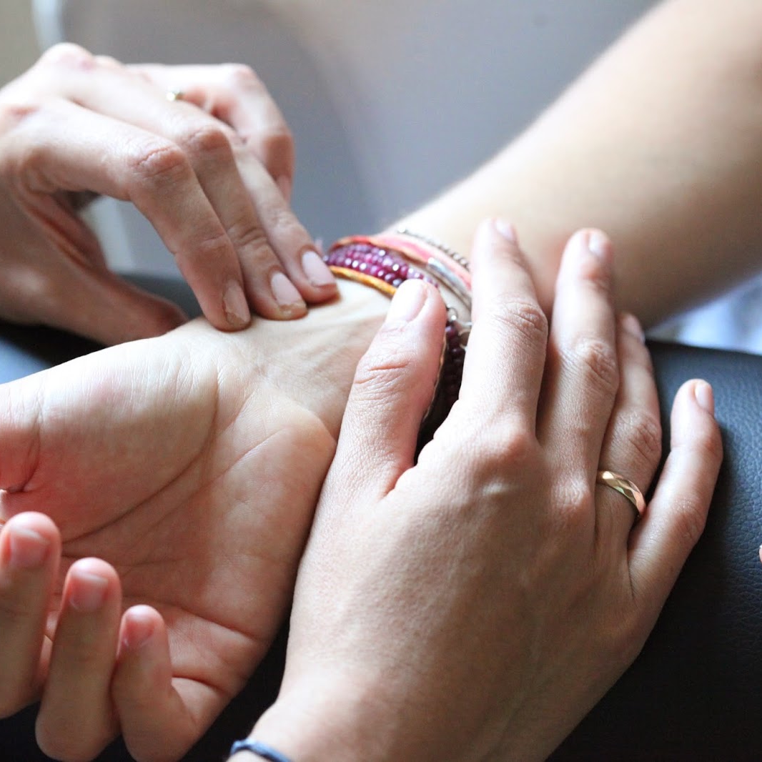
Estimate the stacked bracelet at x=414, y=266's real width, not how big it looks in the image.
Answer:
To grasp the stacked bracelet at x=414, y=266, the gripper must open about 2.4 centimetres.
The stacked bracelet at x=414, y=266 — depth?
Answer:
The estimated depth of the stacked bracelet at x=414, y=266 from the camera is 44.8 centimetres.
